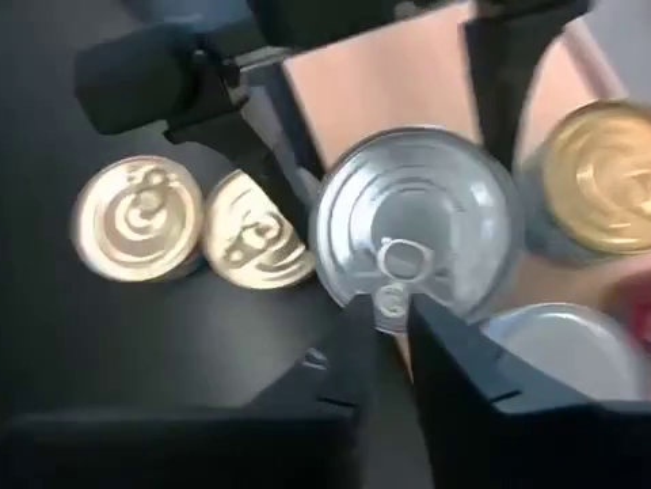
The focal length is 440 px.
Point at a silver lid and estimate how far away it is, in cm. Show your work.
Location: (418, 215)
Opposite edges: (329, 175), (500, 281)
Apparent size = sqrt((500 - 329)^2 + (281 - 175)^2) = 201 px
Physical size: about 8.1 cm
Depth = focal length * physical size / apparent size = 440 * 8.1 / 201 = 17.7 cm
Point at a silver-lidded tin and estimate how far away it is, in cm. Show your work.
Location: (137, 211)
Opposite edges: (73, 218), (201, 218)
Apparent size = 201 - 73 = 128 px
Physical size: about 8.5 cm
Depth = focal length * physical size / apparent size = 440 * 8.5 / 128 = 29.2 cm
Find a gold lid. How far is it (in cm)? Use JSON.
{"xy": [623, 155], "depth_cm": 23.9}
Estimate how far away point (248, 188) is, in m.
0.30
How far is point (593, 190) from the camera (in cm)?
23.4
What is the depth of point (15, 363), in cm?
31.2
